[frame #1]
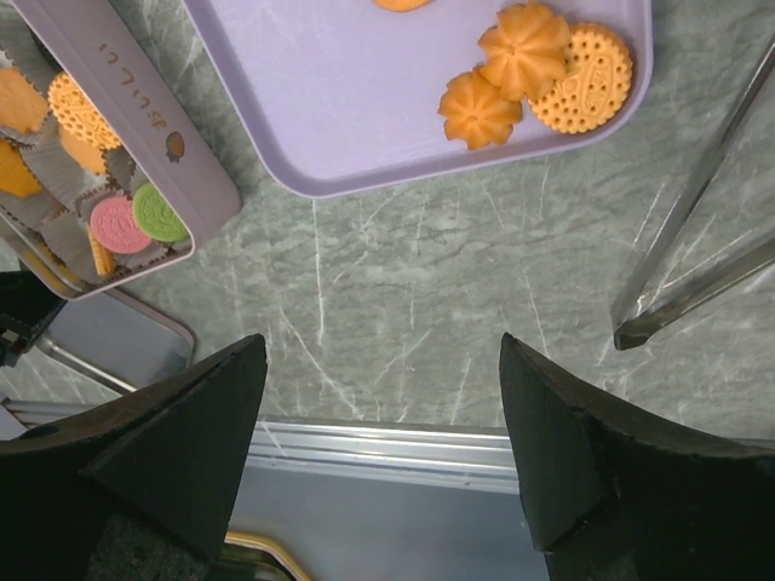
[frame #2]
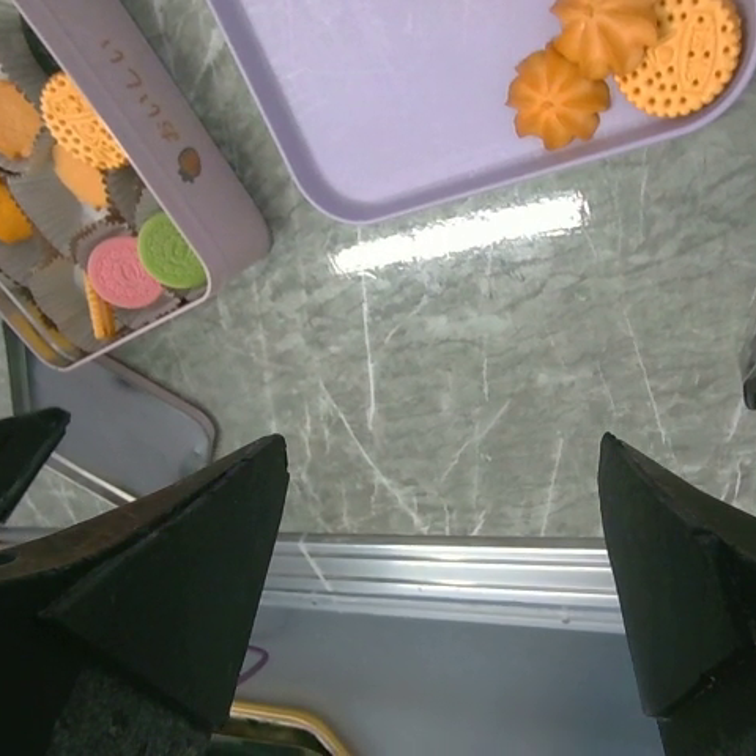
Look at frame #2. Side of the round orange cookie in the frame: right.
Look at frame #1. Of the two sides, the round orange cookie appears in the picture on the right.
